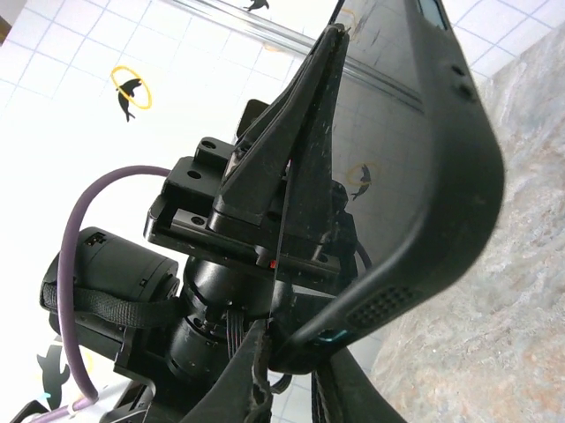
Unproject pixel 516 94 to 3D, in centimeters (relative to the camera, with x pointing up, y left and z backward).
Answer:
(18.3, -35.9, -53.2)

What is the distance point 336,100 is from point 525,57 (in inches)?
23.80

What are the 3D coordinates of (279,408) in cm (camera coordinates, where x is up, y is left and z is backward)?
(-38.9, 1.3, -67.8)

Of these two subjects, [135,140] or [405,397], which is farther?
[135,140]

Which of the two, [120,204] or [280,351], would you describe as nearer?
[280,351]

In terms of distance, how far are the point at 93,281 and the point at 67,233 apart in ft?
0.103

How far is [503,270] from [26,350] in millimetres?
816

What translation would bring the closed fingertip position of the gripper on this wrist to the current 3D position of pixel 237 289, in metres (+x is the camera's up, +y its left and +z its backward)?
(-0.002, 0.025, -0.068)

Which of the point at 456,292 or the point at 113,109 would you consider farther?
the point at 113,109

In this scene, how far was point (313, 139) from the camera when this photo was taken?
0.401ft

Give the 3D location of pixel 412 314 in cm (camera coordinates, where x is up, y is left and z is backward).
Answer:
(-17.1, -21.1, -57.4)

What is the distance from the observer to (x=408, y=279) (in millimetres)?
43

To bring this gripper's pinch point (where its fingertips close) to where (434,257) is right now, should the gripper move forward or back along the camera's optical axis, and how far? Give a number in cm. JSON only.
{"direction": "back", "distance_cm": 5.5}

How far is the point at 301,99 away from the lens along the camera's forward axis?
13.0 cm

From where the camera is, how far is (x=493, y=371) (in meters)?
0.359

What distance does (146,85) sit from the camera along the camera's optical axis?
0.736m

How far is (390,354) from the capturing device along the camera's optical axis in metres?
0.589

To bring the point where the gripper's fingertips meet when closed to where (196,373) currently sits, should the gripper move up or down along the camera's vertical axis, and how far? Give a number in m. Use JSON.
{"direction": "down", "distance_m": 0.057}

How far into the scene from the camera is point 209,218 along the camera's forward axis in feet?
0.460

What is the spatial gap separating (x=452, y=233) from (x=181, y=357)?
190mm

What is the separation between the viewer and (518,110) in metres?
0.507

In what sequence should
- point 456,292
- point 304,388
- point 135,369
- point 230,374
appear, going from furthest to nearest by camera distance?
point 304,388
point 456,292
point 135,369
point 230,374

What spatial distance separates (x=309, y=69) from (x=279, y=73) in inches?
27.09

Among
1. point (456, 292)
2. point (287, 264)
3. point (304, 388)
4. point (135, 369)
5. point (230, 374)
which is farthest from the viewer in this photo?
point (304, 388)

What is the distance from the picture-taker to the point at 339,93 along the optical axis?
0.378ft

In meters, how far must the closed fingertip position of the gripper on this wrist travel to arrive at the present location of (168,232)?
0.077

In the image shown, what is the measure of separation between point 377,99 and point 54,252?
778mm
